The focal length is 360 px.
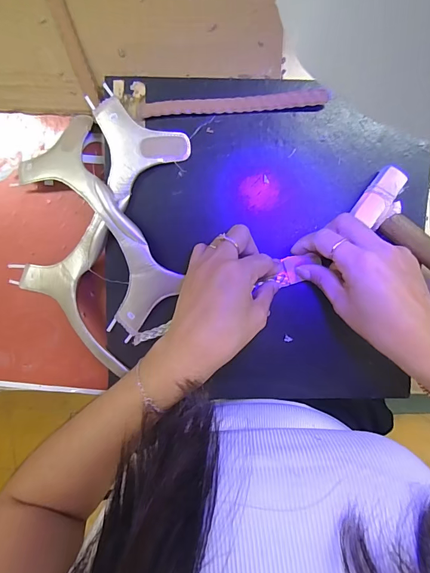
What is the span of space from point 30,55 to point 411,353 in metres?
0.434

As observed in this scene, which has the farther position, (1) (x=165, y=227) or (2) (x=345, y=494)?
(1) (x=165, y=227)

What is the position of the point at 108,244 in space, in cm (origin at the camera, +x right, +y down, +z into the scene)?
(-10.3, -4.1, 34.7)

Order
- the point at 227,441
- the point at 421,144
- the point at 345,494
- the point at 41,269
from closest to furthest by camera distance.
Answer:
the point at 345,494 → the point at 227,441 → the point at 421,144 → the point at 41,269

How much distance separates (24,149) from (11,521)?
0.331 m

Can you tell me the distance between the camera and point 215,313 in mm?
273

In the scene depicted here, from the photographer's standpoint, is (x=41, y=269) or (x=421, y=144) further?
(x=41, y=269)

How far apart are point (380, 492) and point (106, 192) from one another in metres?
0.309

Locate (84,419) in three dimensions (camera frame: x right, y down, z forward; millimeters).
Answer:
(-111, 113, 307)

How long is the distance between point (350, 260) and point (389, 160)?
127 millimetres

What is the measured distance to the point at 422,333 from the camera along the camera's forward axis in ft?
0.873

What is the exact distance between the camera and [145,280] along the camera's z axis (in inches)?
13.61

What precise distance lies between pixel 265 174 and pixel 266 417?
0.223 m

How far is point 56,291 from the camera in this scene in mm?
359

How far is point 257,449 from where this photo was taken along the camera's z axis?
0.243m

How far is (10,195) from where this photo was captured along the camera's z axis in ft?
1.210

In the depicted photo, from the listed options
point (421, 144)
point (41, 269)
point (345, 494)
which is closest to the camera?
point (345, 494)

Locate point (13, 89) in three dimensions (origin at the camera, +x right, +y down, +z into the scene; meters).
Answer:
(-0.199, -0.194, 0.350)

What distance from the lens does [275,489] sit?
214mm

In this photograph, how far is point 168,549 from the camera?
169mm

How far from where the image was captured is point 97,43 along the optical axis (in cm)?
34.3

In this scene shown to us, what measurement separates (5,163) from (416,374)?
42.2 centimetres
